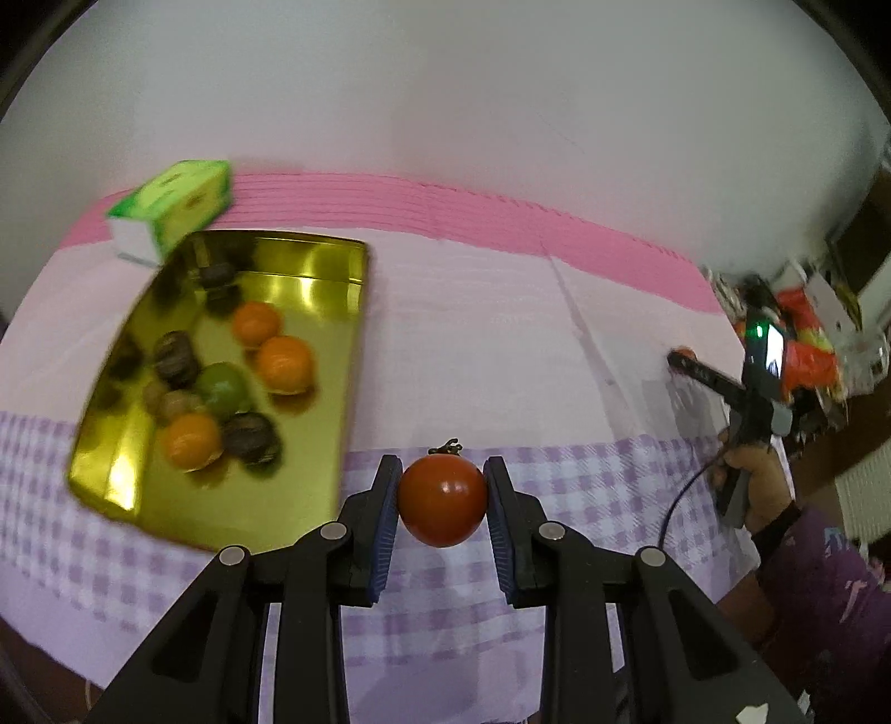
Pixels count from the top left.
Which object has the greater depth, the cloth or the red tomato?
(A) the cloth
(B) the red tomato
A
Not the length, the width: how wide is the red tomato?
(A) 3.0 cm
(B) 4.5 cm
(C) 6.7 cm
A
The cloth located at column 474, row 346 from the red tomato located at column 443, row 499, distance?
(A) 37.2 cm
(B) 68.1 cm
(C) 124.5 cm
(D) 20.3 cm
D
